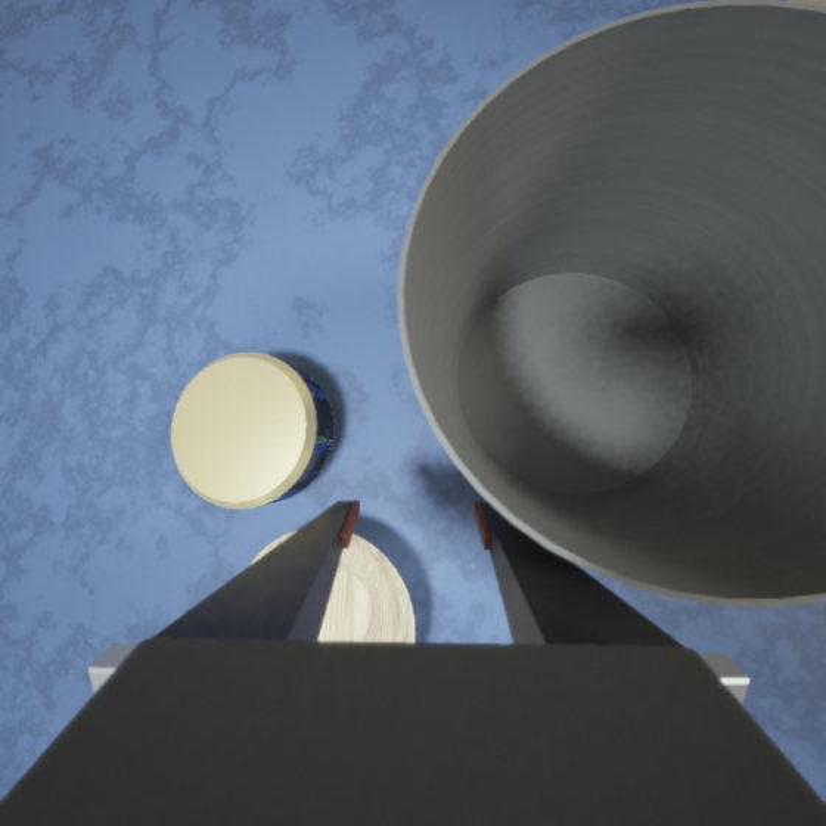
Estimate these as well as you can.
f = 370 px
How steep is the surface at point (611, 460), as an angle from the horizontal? 0°.
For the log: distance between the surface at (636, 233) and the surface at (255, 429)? 21 cm.
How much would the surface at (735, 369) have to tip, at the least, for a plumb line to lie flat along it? 8°.
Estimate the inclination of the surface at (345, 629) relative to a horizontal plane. 0°.
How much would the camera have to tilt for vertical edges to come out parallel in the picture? 79°.
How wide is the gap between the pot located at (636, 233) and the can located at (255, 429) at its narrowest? 7 cm.
